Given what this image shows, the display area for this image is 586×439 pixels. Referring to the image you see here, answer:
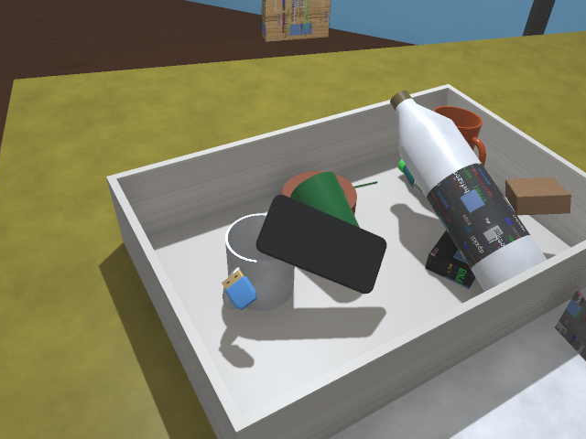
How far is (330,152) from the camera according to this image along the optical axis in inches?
34.51

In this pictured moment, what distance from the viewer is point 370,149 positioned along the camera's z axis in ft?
3.025

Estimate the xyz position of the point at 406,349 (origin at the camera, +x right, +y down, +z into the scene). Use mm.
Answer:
(115, 132, 533)

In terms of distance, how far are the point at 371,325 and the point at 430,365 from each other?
4.17 inches

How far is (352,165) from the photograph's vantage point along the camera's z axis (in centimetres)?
92.3

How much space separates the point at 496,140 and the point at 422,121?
0.214 meters

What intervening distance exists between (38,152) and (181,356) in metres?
0.535

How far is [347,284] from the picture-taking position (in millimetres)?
646

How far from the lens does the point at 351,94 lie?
114.0 centimetres

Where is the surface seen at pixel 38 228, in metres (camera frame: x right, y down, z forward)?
(-0.375, 0.013, 0.806)

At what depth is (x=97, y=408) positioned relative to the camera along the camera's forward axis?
1.952ft

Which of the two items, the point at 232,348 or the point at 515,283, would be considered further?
the point at 232,348

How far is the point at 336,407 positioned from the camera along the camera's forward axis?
53.0 cm

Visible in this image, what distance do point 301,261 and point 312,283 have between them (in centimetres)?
10.5

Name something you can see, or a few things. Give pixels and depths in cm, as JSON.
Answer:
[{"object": "box", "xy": [537, 196], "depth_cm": 66.7}, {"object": "phone", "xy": [321, 244], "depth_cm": 64.6}, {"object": "bottle", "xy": [463, 195], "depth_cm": 67.6}]

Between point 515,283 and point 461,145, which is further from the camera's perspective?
point 461,145

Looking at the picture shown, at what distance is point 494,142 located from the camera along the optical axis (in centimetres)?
86.8

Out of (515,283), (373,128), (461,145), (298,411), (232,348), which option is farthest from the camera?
(373,128)
